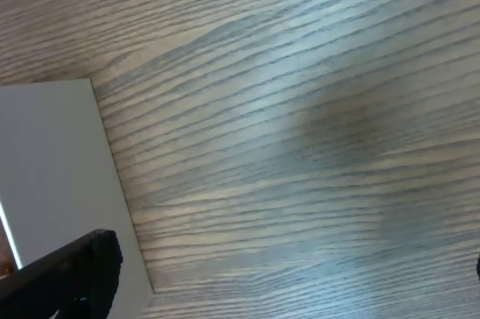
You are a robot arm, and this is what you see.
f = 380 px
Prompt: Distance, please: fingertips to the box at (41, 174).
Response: ~0.198 m

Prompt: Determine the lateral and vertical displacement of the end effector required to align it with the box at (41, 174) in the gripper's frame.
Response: 0.152 m to the left and 0.055 m down

